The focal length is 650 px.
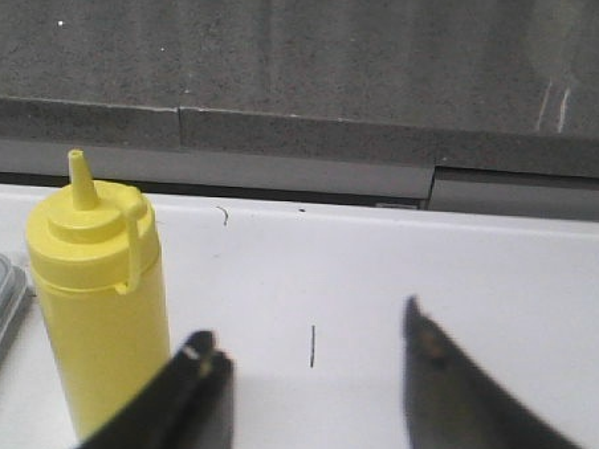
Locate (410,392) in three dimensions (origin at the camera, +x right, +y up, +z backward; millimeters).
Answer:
(19, -28, -112)

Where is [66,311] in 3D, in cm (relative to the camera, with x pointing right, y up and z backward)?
(-11.0, -4.1, -31.4)

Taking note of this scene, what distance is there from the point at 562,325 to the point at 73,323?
1.181 feet

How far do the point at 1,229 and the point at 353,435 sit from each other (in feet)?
1.10

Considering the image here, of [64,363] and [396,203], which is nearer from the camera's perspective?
[64,363]

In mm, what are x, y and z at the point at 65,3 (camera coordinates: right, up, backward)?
(-248, 235, -689)

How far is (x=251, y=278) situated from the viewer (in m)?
0.52

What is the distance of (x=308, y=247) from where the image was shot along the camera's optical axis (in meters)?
0.55

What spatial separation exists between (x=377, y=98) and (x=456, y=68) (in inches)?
4.22

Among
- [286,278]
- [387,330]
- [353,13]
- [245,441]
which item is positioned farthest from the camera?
[353,13]

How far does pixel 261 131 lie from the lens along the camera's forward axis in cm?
54.6

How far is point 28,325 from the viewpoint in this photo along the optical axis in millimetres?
472

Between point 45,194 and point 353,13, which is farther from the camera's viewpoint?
point 353,13

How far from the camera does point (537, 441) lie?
76 mm

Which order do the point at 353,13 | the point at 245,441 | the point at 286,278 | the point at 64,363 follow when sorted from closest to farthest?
1. the point at 64,363
2. the point at 245,441
3. the point at 286,278
4. the point at 353,13

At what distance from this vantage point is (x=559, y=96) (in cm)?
59.4

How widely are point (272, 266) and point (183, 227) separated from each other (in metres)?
0.09

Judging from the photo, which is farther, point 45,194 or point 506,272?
point 45,194

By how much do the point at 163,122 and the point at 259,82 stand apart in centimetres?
9.5

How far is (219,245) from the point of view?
549 millimetres

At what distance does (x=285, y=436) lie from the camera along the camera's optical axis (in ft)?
1.37

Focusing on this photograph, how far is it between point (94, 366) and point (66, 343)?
2.0 cm

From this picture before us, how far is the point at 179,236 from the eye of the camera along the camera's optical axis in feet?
1.82
